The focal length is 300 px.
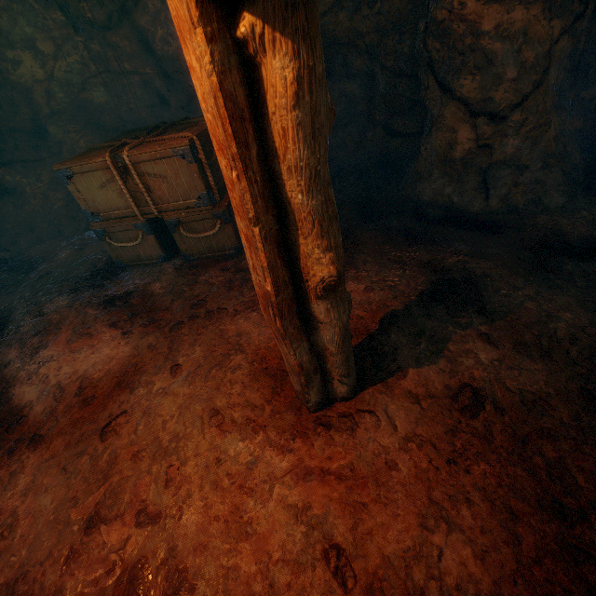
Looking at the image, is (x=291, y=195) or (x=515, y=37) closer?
(x=291, y=195)

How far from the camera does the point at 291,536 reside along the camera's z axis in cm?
182

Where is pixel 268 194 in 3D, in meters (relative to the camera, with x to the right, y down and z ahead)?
(-0.14, -0.48, 1.38)

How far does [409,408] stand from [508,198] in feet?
11.5

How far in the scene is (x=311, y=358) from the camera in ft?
6.99

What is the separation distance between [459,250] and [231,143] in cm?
348

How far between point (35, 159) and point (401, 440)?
9200 millimetres

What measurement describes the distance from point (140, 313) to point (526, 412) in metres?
4.26

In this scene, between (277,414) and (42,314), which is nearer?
(277,414)

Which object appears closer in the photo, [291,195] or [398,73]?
[291,195]

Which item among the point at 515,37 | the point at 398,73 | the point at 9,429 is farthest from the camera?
the point at 398,73

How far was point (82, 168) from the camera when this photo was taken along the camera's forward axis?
4035 millimetres

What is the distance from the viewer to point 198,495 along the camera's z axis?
7.00 feet

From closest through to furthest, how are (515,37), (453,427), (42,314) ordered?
(453,427)
(515,37)
(42,314)

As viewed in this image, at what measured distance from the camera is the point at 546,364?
2486 millimetres

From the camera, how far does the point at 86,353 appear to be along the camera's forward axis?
3.43 m

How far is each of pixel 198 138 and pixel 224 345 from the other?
2.76 meters

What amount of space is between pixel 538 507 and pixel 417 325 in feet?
5.12

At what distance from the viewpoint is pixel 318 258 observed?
1.56m

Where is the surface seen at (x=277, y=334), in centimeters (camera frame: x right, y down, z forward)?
(-13, 24, 193)

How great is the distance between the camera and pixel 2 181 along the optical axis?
256 inches

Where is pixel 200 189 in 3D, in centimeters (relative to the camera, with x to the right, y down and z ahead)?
(-133, -148, 407)

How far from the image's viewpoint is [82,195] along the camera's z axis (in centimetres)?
432
